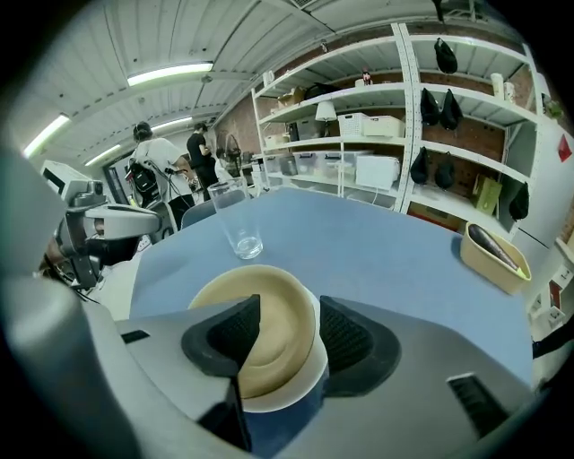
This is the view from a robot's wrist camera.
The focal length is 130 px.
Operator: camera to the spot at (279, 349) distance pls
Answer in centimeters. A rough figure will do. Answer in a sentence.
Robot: In camera coordinates, the spot at (279, 349) has a depth of 10 cm.
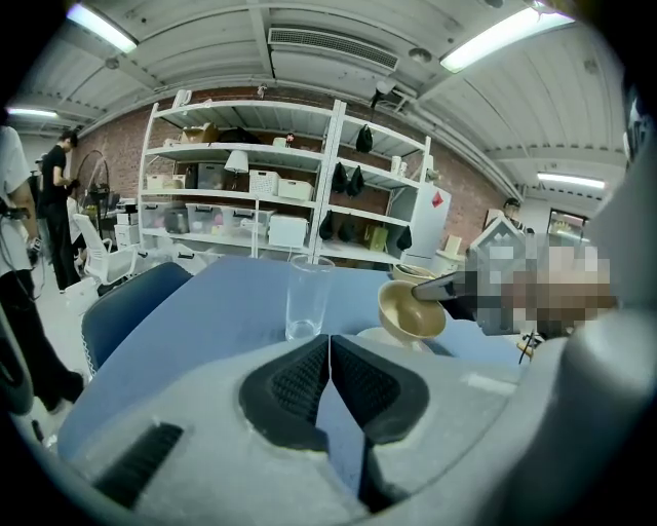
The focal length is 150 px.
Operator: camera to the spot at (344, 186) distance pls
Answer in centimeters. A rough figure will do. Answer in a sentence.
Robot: In camera coordinates, the spot at (344, 186) has a depth of 122 cm.
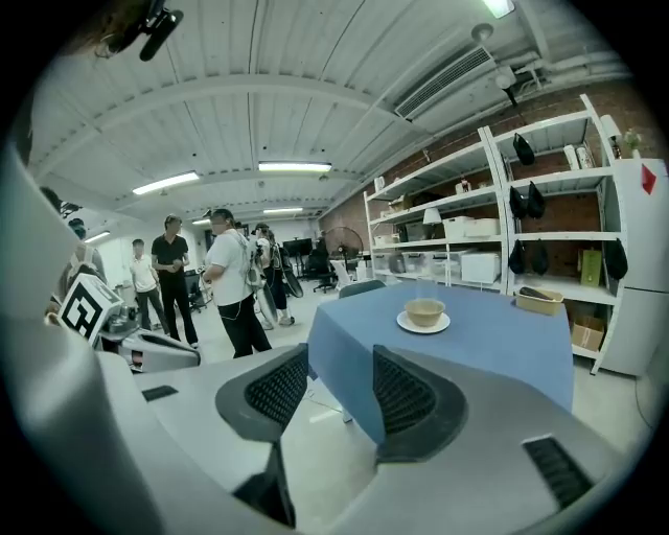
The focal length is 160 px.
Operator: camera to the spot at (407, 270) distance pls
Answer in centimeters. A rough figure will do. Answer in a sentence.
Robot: In camera coordinates, the spot at (407, 270) has a depth of 206 cm.
